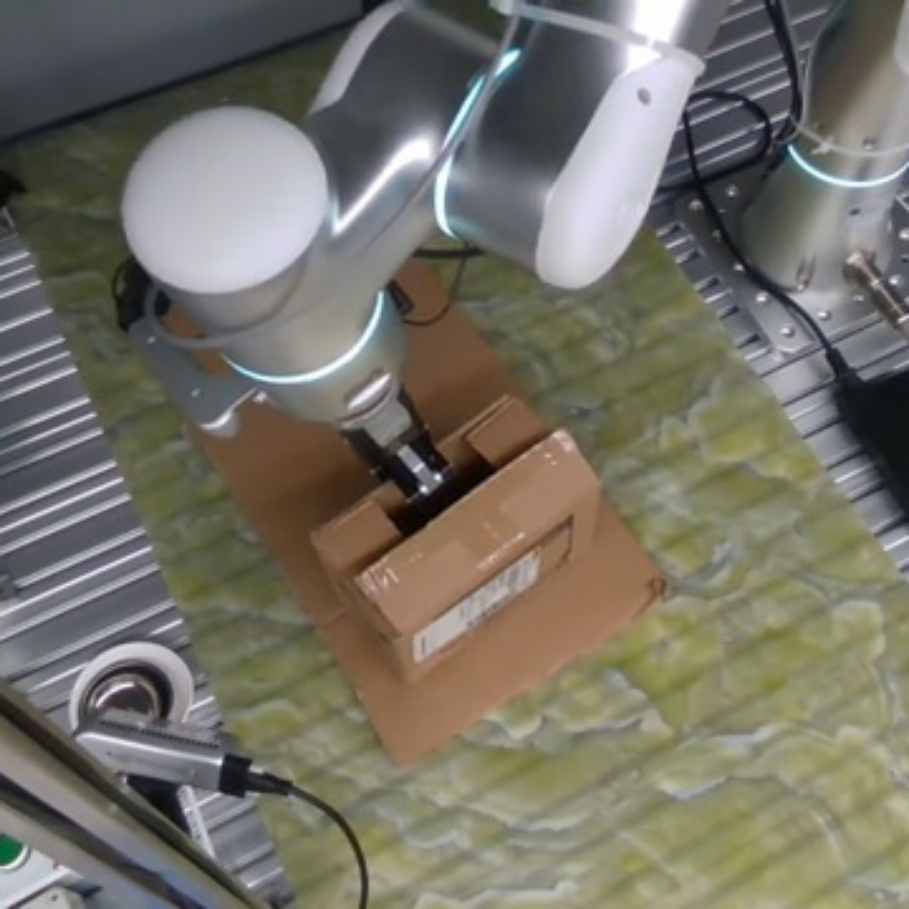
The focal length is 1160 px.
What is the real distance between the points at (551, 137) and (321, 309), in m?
0.14
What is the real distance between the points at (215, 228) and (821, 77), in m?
0.68
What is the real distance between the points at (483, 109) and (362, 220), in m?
0.08
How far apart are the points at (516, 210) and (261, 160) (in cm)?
12.4
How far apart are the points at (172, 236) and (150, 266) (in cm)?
3.2
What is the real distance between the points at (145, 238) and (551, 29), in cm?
21.2
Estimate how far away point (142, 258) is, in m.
0.51
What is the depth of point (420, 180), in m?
0.56
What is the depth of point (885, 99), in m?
0.98
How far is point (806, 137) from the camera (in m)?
1.06
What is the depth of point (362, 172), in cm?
53.9
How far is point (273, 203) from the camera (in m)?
0.50
